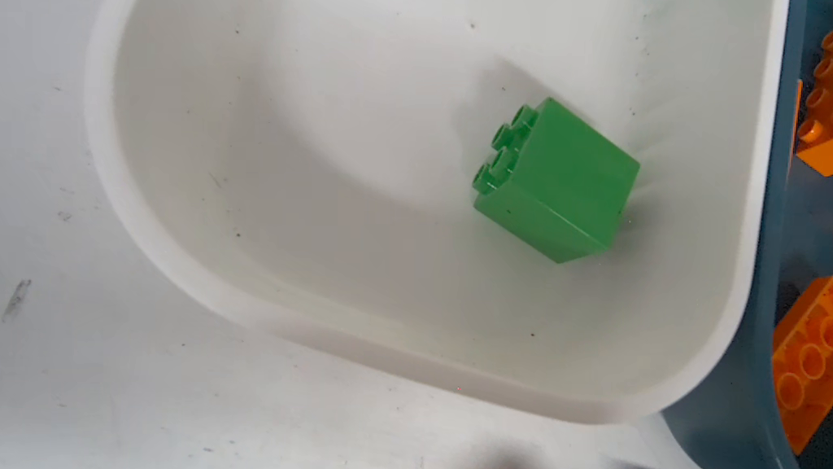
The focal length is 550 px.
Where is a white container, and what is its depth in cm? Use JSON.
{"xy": [329, 28], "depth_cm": 18.9}
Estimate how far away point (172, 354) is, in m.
0.162
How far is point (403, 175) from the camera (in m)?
0.189
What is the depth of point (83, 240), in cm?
16.0
